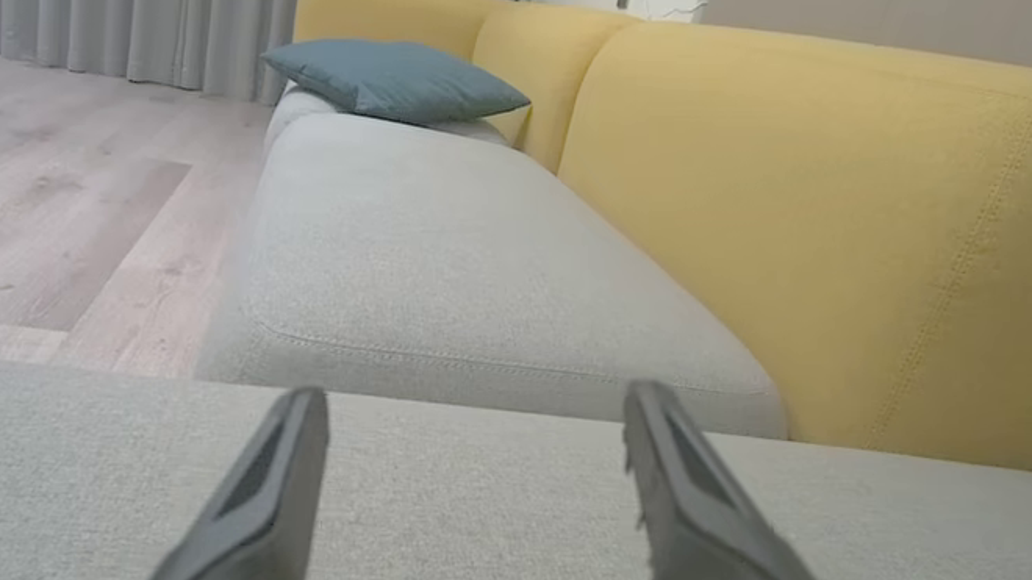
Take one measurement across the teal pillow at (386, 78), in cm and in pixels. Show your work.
Real size ≈ 65.0 cm
Opposite edges: (263, 56), (528, 104)
Apparent size = √((528 - 263)² + (104 - 56)²) = 269 px
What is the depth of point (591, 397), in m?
0.688
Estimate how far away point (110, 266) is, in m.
1.495
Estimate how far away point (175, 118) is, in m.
2.899
